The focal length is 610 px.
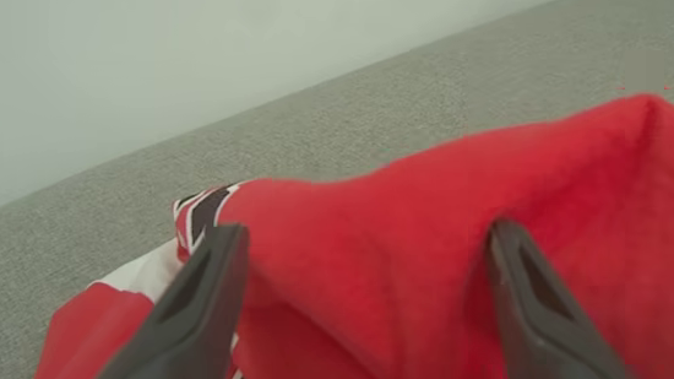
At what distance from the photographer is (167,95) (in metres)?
0.428

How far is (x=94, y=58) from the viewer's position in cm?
39.0

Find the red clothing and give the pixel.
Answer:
(401,314)

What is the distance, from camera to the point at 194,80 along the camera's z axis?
0.433 m

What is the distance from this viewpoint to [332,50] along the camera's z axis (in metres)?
0.481

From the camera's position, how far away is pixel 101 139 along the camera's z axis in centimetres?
41.7

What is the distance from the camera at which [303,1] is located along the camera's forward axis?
44.8 cm

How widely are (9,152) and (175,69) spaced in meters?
0.115

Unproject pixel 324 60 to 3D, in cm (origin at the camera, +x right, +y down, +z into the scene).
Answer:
(-0.8, -10.1, 48.2)

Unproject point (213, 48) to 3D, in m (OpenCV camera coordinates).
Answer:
(-0.083, -0.097, 0.430)

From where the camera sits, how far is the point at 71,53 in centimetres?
38.2

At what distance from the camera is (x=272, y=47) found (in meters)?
0.453
